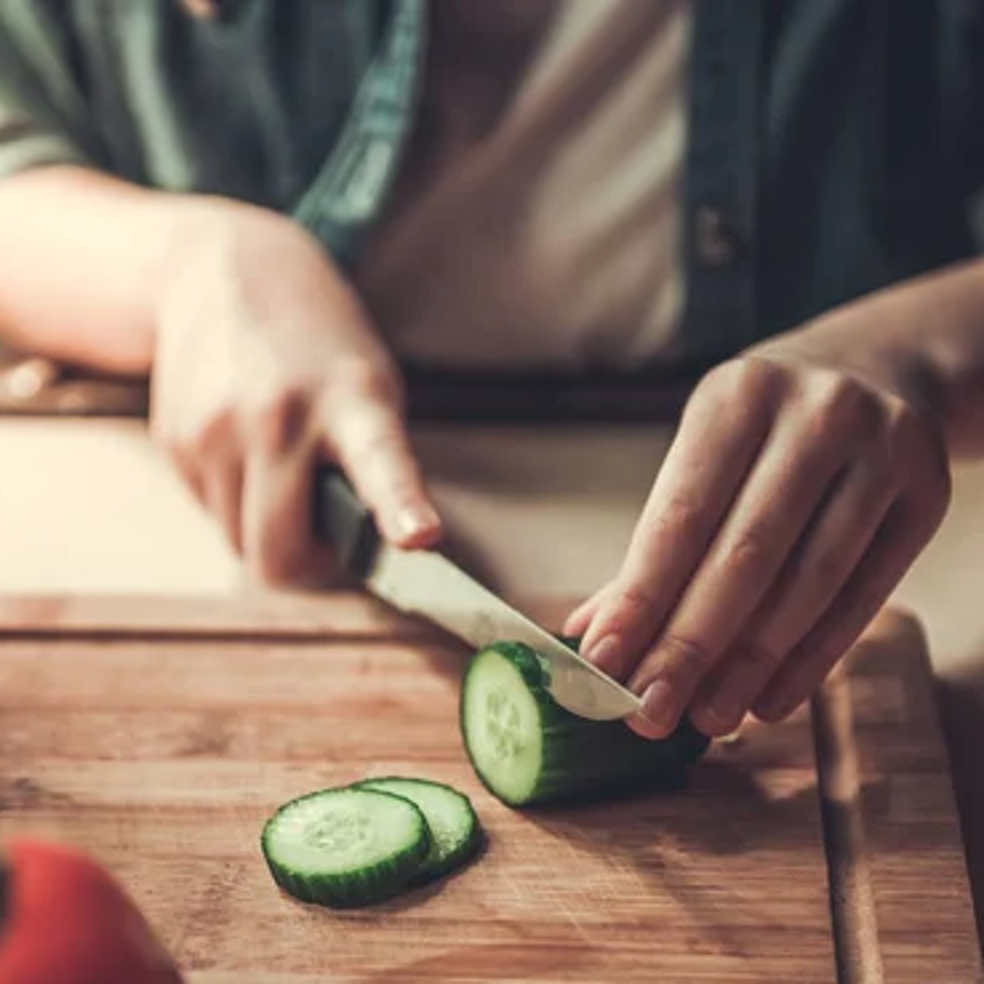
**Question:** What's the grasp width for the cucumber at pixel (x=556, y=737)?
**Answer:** Around 0.036 m across.

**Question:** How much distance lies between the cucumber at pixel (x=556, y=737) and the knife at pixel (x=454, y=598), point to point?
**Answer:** About 0.081 m apart.

